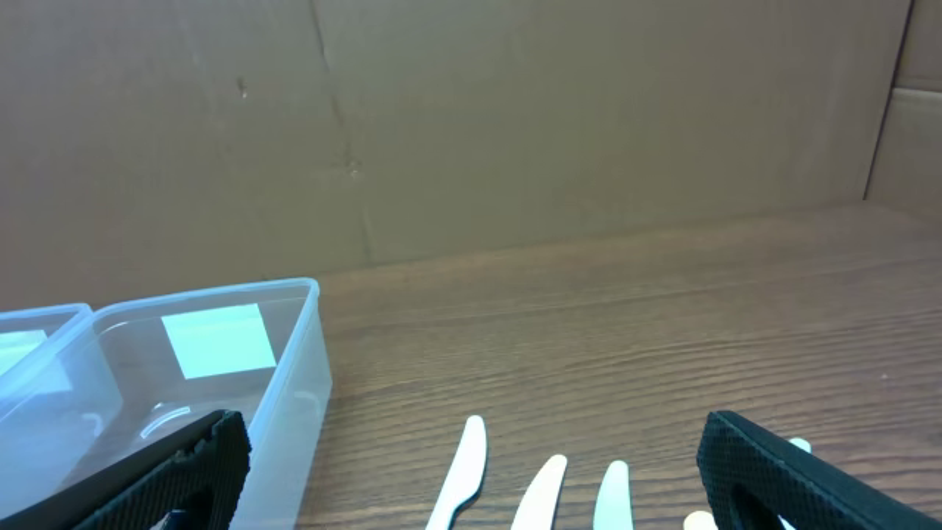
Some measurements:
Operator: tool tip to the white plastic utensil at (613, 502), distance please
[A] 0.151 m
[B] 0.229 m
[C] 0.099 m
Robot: B
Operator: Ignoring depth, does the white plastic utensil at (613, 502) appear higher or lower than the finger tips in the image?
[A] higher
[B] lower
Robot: B
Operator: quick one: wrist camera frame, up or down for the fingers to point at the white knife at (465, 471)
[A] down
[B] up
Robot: A
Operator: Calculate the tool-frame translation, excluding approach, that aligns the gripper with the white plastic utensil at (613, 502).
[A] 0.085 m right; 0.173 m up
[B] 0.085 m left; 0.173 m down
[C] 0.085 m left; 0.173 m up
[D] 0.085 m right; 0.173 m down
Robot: D
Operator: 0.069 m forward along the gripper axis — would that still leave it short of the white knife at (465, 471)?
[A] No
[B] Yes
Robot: B
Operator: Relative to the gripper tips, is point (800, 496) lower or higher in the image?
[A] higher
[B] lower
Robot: B
